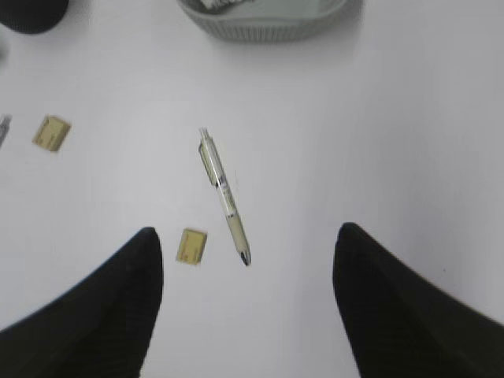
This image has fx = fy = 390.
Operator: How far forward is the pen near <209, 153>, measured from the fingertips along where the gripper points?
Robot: 25.7 cm
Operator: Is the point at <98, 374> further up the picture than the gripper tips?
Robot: no
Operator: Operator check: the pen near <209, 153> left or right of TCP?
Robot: left
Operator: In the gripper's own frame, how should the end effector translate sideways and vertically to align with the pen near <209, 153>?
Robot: left: 3.5 cm / down: 6.6 cm
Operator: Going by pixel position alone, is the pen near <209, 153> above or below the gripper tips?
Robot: above
